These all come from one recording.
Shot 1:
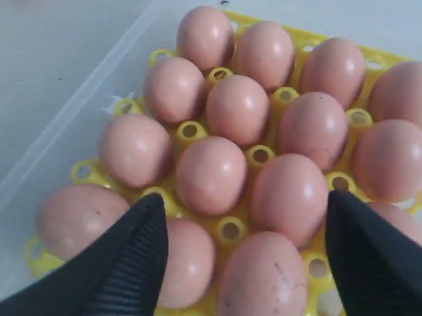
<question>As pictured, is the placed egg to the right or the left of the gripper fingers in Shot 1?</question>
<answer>left</answer>
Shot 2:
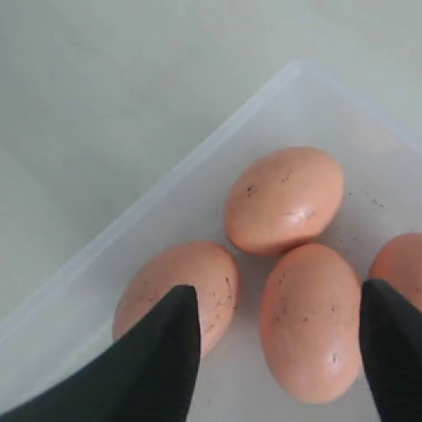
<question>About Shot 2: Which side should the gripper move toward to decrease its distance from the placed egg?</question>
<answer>right</answer>
